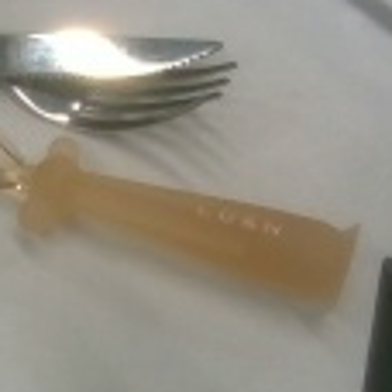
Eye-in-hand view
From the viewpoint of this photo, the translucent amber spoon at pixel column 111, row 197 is 18.3 centimetres away.
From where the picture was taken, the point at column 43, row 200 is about 18.4 centimetres away.
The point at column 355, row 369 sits 17.7 centimetres from the camera.
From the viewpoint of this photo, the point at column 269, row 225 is 17.6 centimetres away.
